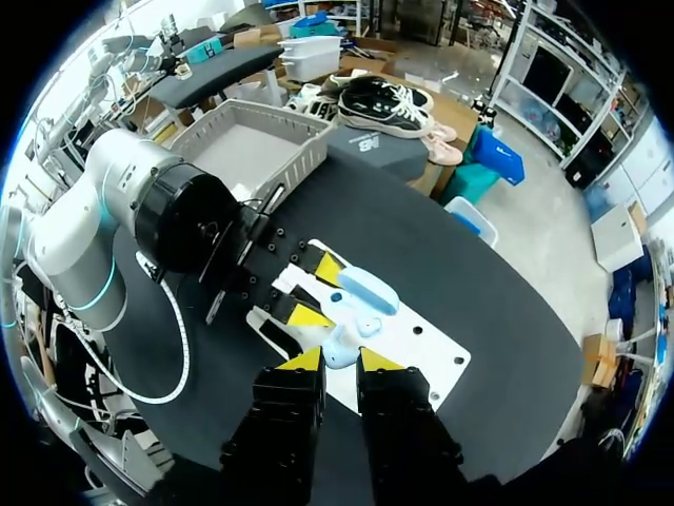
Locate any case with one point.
[363, 292]
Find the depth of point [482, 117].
99.2cm
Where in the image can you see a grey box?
[250, 148]
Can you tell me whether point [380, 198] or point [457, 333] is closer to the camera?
point [457, 333]
